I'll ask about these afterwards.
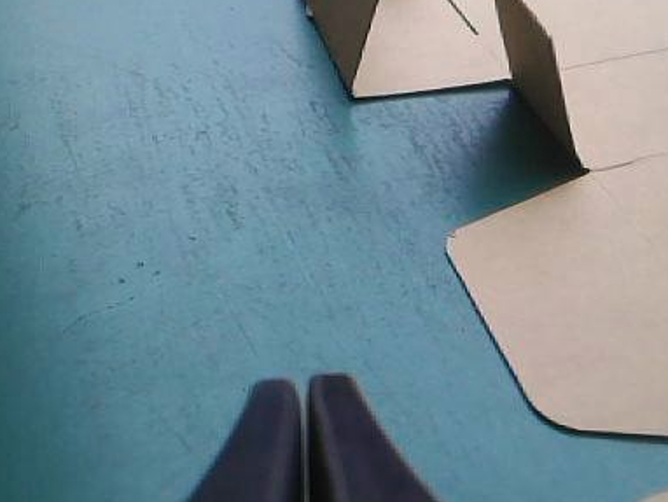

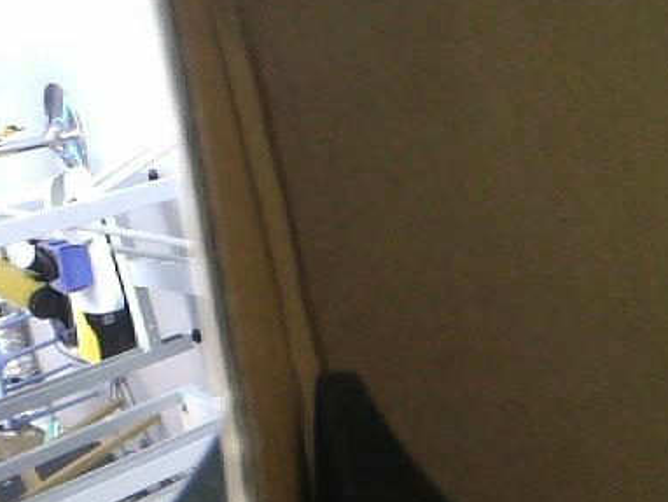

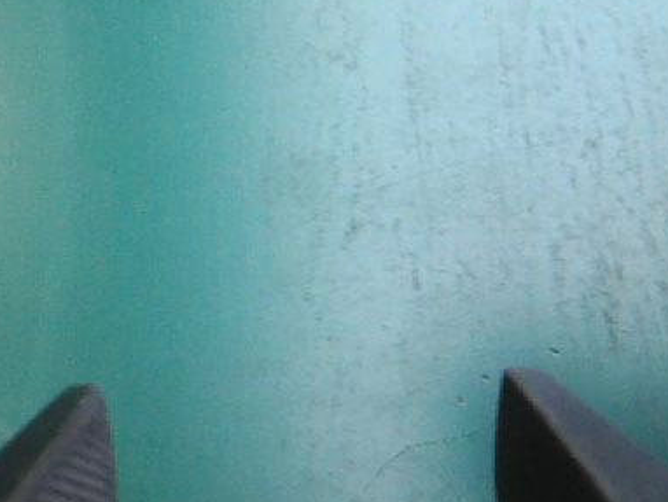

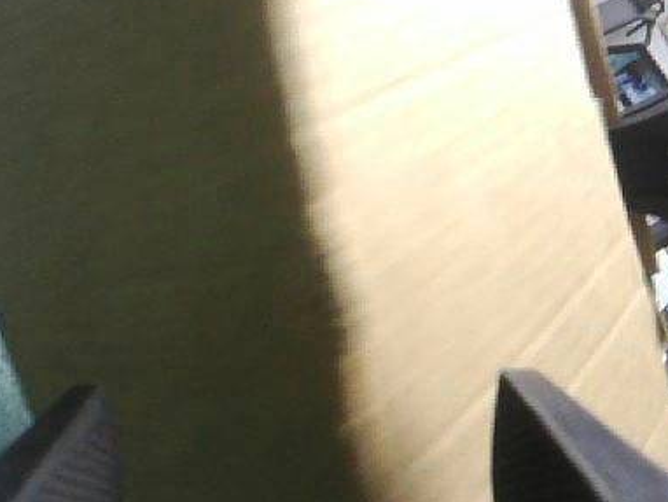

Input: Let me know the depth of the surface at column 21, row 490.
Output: 0.088 meters
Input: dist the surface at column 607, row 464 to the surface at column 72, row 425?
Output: 0.060 meters
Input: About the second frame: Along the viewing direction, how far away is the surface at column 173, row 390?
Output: 3.057 meters
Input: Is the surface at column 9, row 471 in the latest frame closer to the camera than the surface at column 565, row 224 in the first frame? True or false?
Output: true
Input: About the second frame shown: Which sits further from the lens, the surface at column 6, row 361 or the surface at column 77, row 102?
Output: the surface at column 6, row 361
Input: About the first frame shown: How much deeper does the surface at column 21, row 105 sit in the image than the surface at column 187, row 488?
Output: 0.189 meters
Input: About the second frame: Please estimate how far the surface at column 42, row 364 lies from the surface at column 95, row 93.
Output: 1.607 meters
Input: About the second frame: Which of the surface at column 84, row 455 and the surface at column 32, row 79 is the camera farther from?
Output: the surface at column 32, row 79
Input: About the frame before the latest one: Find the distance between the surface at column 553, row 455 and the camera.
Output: 0.098 meters
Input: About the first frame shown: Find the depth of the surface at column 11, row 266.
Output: 0.403 meters
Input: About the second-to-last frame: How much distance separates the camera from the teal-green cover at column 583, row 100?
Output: 0.384 meters
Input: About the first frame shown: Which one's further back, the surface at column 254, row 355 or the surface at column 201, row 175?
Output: the surface at column 201, row 175
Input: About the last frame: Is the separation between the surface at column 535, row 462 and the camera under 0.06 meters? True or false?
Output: false
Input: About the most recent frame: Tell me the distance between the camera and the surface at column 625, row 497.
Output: 0.086 meters
